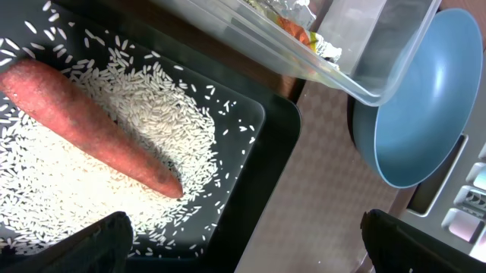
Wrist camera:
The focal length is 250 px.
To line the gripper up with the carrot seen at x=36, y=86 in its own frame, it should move 10.6 centimeters to the left and 4.0 centimeters up.
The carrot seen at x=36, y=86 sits 12.5 centimeters from the gripper's fingertips.
